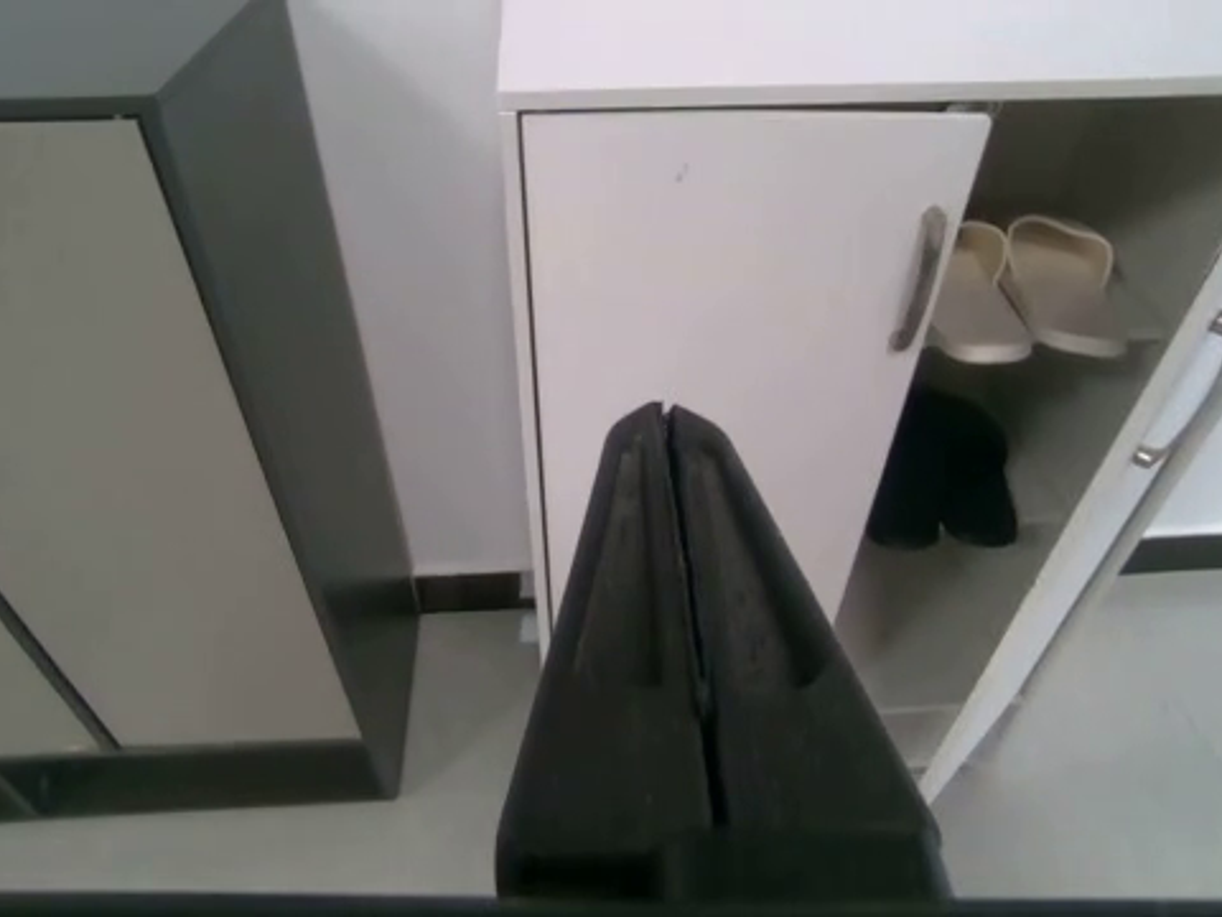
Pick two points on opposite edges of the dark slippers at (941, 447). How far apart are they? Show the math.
Physical size ≈ 13.7 cm
Edges: (941, 393), (941, 533)
Size in pixels = 533 − 393 = 140 px
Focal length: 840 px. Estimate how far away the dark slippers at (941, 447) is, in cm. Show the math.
Distance from the camera = focal length × physical size ÷ size in pixels = 840 × 13.7 ÷ 140 = 82.2 cm
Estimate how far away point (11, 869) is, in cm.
95.2
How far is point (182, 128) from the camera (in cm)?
48.6
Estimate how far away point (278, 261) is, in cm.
65.0
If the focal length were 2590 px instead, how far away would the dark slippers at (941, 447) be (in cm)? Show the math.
Distance from the camera = focal length × physical size ÷ size in pixels = 2590 × 13.7 ÷ 140 = 253.4 cm
